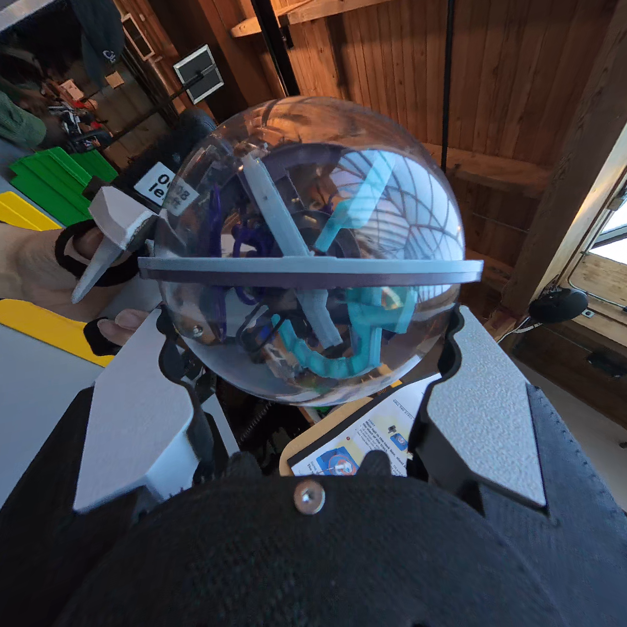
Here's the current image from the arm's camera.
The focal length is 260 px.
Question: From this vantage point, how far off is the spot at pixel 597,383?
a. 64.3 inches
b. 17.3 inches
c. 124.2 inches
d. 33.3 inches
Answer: c

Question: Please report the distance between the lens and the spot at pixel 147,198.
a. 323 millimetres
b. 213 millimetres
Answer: b

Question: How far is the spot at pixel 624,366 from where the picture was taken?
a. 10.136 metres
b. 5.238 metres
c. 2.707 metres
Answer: c

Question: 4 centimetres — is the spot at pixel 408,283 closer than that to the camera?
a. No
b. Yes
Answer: a

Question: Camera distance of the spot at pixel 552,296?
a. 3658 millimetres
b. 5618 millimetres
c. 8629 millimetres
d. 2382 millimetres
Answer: d

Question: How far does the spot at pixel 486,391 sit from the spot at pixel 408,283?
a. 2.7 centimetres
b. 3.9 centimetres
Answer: b

